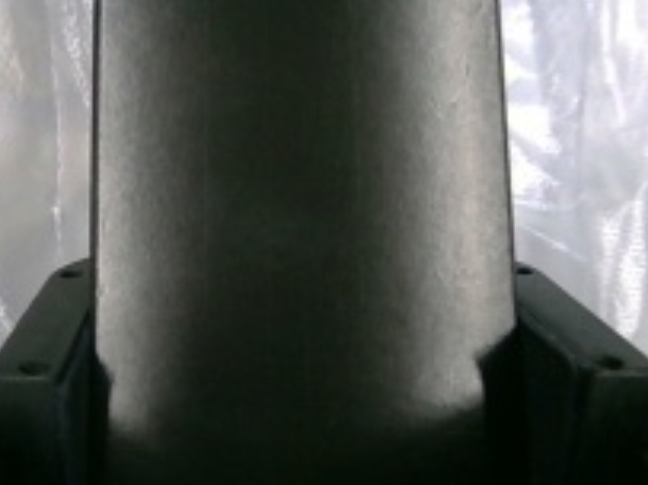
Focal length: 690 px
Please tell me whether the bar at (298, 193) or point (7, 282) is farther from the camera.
Point (7, 282)
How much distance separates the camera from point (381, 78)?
3.4 inches
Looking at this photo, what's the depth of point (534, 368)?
3.2 inches
